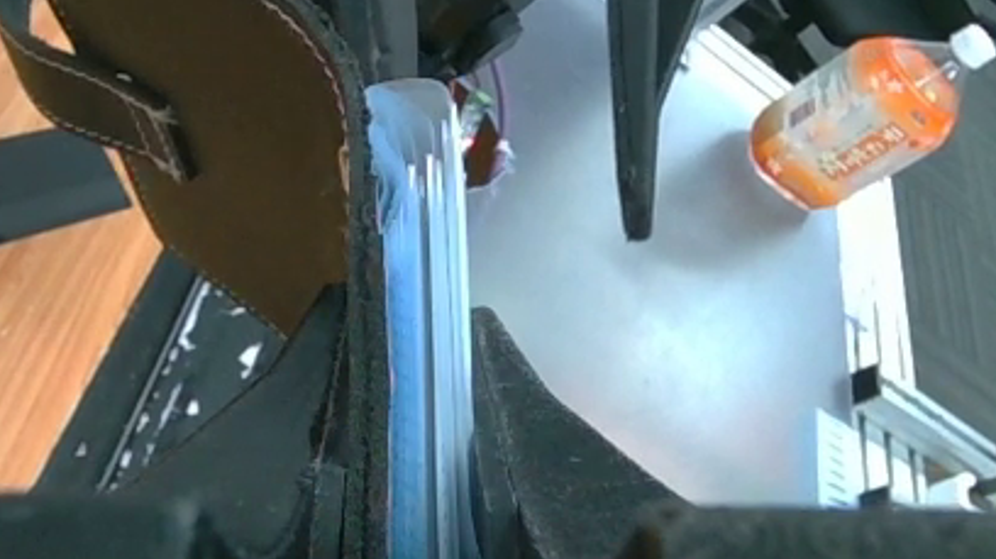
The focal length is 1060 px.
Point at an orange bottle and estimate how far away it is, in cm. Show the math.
Location: (862, 115)
Endpoints: (773, 182), (985, 33)
Span in pixels = sqrt((985 - 773)^2 + (182 - 33)^2) = 259 px
True span: about 20.0 cm
Distance = focal length * true span / span in pixels = 1060 * 20.0 / 259 = 81.9 cm
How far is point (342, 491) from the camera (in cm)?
8.2
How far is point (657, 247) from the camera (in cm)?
78.1
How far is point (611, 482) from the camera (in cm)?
8.1
